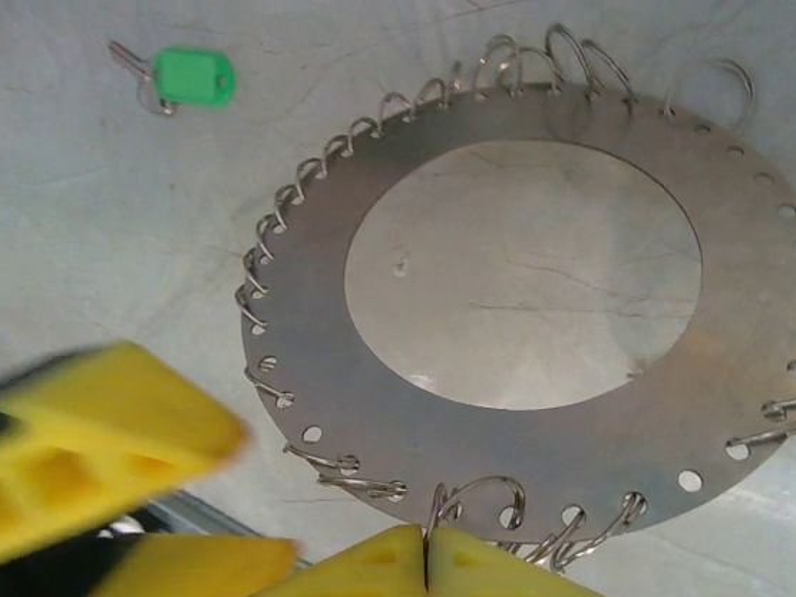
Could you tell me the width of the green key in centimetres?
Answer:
2.2 centimeters.
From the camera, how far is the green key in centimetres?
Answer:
24.6 centimeters.
